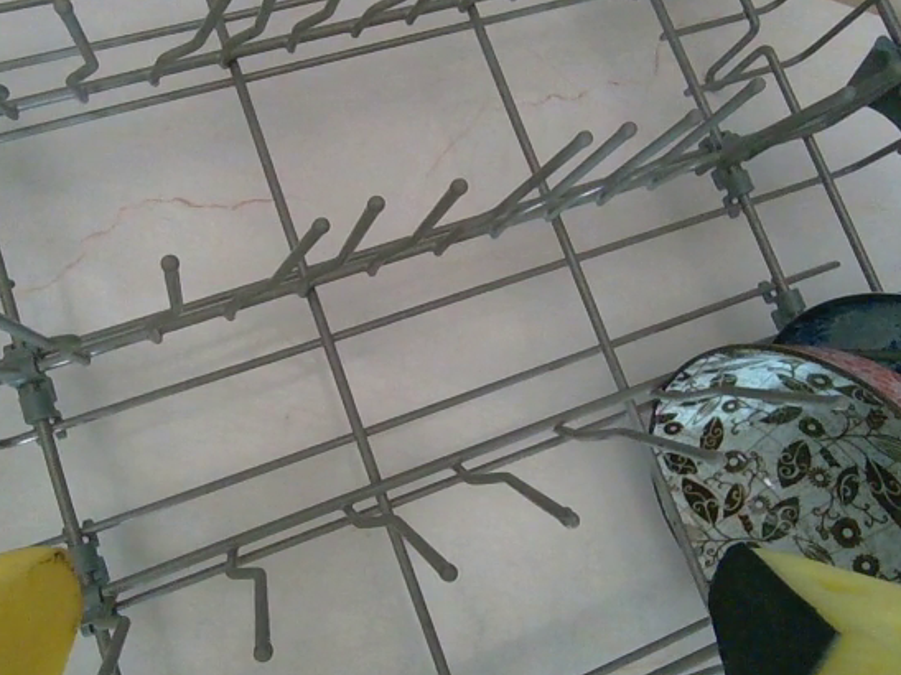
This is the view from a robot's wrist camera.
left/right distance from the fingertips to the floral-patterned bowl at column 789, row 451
Right 159 millimetres
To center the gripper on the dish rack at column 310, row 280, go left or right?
Left
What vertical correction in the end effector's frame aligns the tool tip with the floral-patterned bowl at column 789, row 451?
Down 82 millimetres
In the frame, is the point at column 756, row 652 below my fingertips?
Yes
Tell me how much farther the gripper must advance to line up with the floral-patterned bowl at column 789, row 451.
147 millimetres
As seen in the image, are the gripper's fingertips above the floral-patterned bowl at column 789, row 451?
No
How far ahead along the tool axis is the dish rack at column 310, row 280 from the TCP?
170 millimetres
